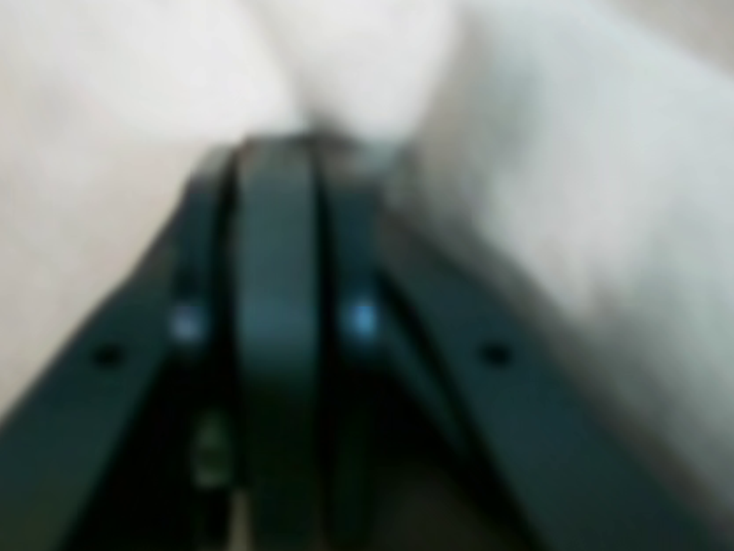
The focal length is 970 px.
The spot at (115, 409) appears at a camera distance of 0.07 m.
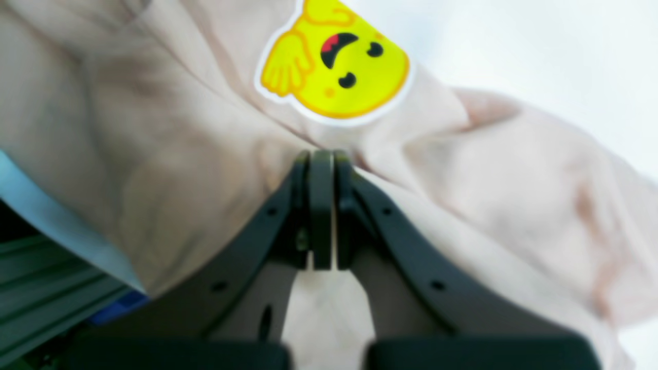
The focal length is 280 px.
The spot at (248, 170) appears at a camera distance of 0.13 m.
